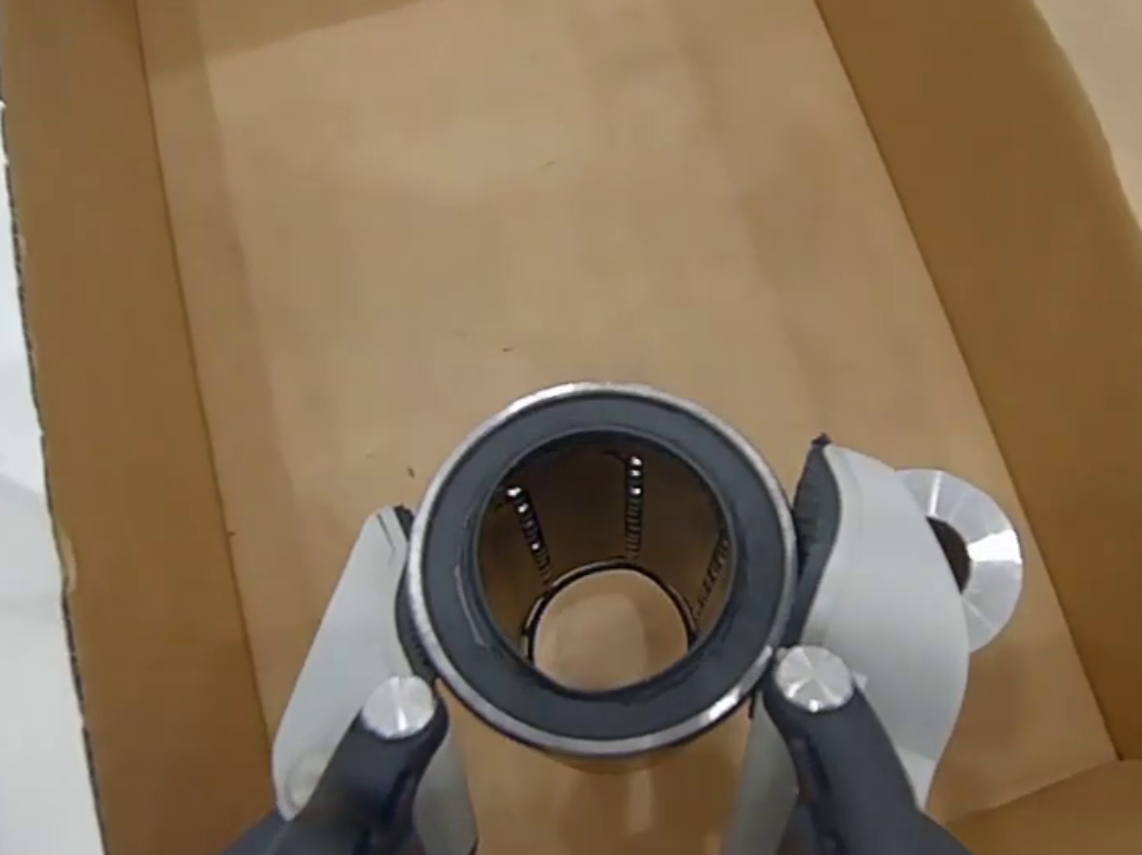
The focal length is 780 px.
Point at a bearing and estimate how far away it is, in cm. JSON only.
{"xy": [453, 601], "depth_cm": 10.4}
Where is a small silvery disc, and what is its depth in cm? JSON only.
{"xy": [975, 552], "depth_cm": 14.8}
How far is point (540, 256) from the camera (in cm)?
21.6
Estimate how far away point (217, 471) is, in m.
0.20
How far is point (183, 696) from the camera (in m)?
0.16
